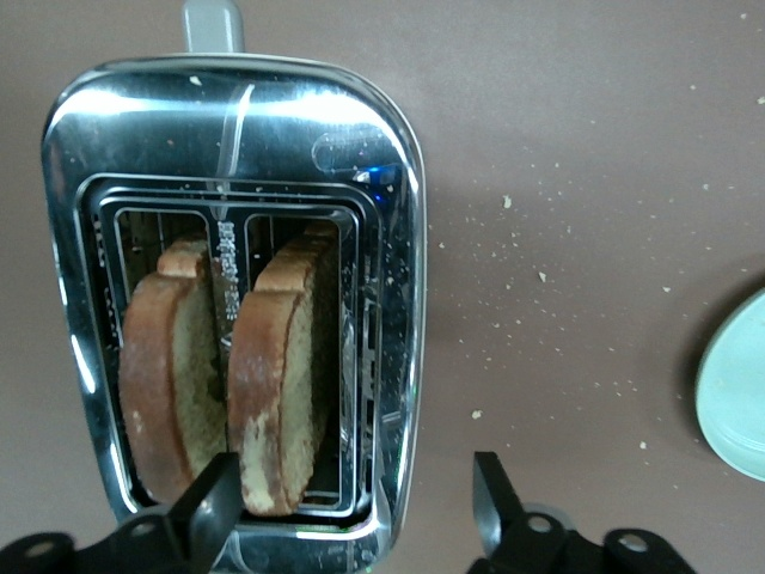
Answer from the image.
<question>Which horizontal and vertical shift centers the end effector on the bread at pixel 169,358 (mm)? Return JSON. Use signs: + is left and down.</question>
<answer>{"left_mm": 64, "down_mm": -40}</answer>
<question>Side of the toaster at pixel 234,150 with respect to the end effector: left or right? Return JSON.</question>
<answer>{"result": "left"}</answer>
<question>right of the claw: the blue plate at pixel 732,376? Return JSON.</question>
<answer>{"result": true}</answer>
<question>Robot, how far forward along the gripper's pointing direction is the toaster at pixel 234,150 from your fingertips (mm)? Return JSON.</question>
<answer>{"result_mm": 9}</answer>
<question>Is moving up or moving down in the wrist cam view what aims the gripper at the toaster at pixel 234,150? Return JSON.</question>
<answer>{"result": "up"}</answer>
